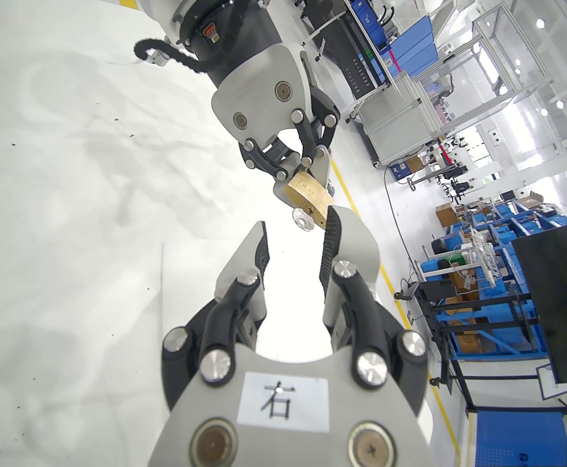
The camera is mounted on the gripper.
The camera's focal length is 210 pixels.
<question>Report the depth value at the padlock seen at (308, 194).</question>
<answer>Roughly 0.17 m</answer>
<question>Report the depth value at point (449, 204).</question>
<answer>Roughly 4.95 m</answer>
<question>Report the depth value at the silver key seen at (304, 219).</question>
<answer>Roughly 0.18 m</answer>
